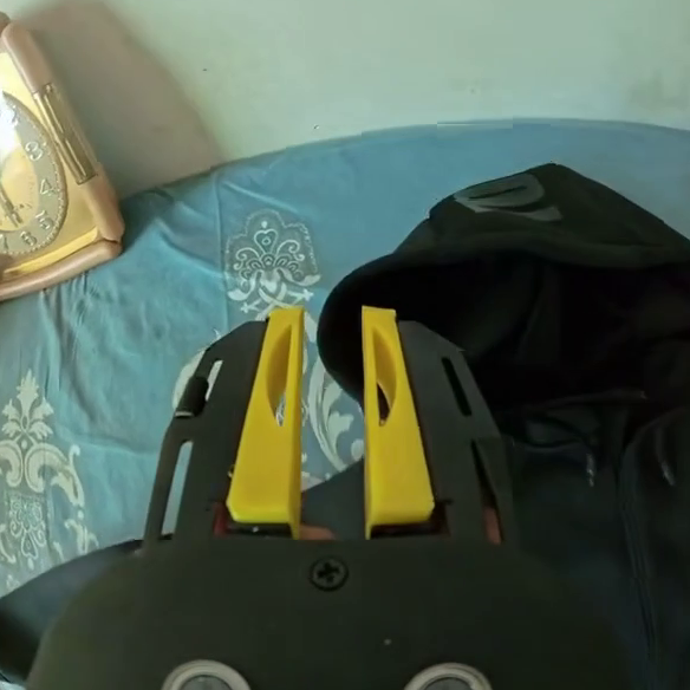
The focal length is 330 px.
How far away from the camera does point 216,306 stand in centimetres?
34.9

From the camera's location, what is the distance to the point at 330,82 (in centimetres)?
34.7

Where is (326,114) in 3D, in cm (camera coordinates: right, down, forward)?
(-2.2, -31.7, 38.9)

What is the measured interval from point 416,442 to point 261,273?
0.319 m

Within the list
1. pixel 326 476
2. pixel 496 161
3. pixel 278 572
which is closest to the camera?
pixel 278 572

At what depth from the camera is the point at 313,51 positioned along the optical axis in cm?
30.5

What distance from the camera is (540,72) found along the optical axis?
34.4 centimetres

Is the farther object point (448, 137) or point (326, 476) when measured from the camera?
point (448, 137)

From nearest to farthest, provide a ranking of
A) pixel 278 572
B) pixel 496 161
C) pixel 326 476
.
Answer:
1. pixel 278 572
2. pixel 326 476
3. pixel 496 161

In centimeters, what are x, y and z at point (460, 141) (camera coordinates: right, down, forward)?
(17.3, -29.6, 41.5)

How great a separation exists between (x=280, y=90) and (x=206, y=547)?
47.3 cm

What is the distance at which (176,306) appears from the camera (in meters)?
0.352

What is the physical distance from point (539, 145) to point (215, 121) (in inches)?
19.12

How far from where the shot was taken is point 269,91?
345 mm

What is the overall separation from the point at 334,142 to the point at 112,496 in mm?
537

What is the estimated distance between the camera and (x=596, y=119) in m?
0.417

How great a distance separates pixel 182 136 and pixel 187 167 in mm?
53

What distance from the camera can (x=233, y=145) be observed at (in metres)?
0.406

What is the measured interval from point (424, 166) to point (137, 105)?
15.71 inches

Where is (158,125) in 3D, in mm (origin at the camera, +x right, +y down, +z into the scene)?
(-254, -298, 347)

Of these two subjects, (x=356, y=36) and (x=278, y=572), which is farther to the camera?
(x=356, y=36)

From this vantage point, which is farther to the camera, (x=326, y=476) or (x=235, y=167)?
(x=235, y=167)

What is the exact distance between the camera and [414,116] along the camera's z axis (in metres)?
0.410
